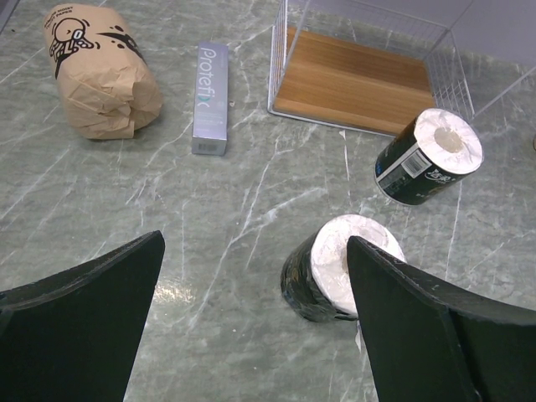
Along its longest axis, how long is the black-wrapped paper towel roll at pixel <436, 151> in m? Roughly is fine.
0.14
Before I pick it up, is the black-wrapped paper towel roll at pixel <436, 151> wider than 0.19 metres? Answer yes or no.
No
From the camera, how far is the black-wrapped paper towel roll at pixel <436, 151> in m? Roughly is fine.
0.40
